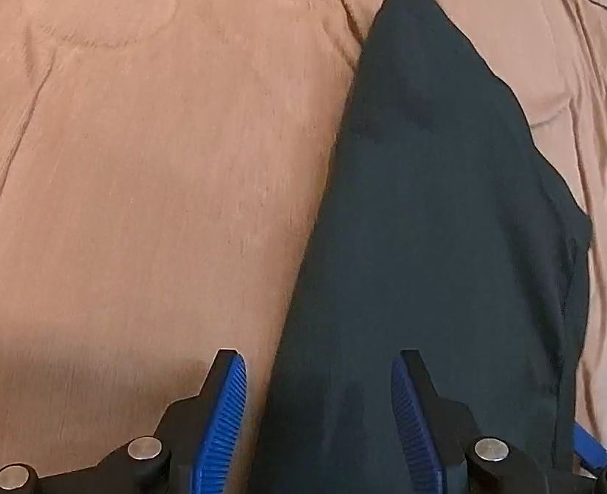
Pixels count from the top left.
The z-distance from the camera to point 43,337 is 10 cm.
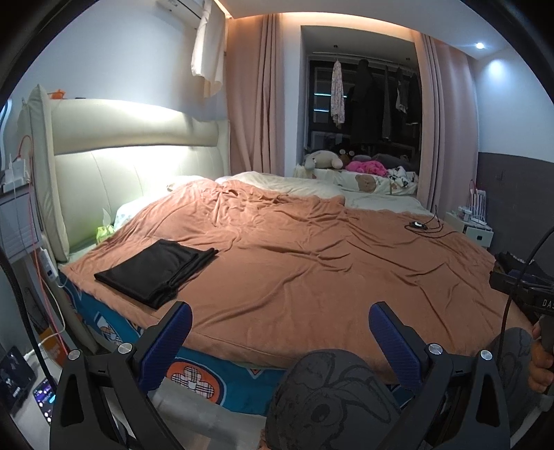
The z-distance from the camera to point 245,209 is 100 cm.
